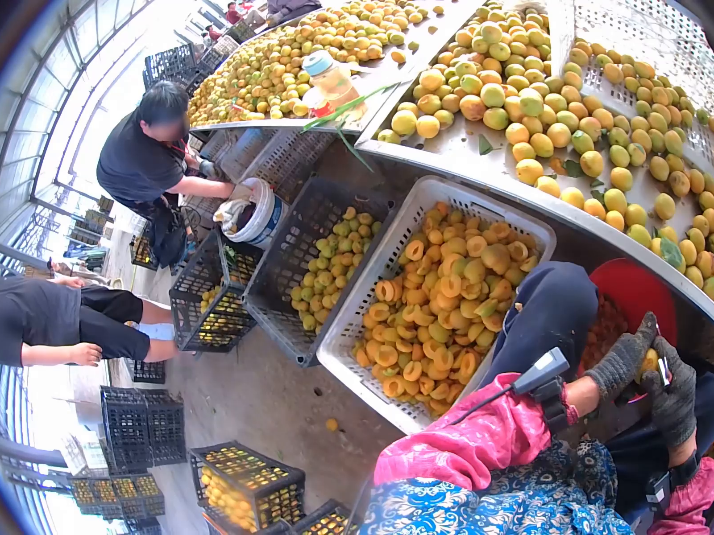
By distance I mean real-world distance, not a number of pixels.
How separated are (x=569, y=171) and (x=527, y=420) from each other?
1.340ft

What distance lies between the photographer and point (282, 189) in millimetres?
1236

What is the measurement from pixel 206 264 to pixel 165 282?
1210 mm

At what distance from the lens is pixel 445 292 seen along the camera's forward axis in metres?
0.538

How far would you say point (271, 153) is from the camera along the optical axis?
1090 millimetres

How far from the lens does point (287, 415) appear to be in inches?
37.15

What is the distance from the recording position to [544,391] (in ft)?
0.707

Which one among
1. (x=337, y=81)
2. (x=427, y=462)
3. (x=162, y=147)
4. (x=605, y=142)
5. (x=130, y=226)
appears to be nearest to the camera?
(x=427, y=462)

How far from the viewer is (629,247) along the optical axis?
0.806 ft

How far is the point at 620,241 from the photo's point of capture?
9.96 inches

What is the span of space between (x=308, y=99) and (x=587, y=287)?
26.44 inches

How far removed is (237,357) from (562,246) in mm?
1403

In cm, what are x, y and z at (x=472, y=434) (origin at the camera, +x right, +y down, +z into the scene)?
(12.1, 17.8, 23.5)

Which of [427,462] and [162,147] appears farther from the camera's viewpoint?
[162,147]

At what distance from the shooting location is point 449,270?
0.580 metres

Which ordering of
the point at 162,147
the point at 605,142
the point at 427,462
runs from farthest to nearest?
the point at 162,147 > the point at 605,142 > the point at 427,462

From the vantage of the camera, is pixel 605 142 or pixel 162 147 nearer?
pixel 605 142

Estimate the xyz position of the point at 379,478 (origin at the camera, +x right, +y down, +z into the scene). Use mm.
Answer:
(20, 228, 233)

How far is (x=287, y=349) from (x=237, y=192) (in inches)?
26.85

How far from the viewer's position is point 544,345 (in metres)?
0.256

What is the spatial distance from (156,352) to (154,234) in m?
0.590

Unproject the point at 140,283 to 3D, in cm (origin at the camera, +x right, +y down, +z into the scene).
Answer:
(-261.8, 13.9, 254.3)

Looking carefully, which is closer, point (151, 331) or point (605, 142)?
point (605, 142)
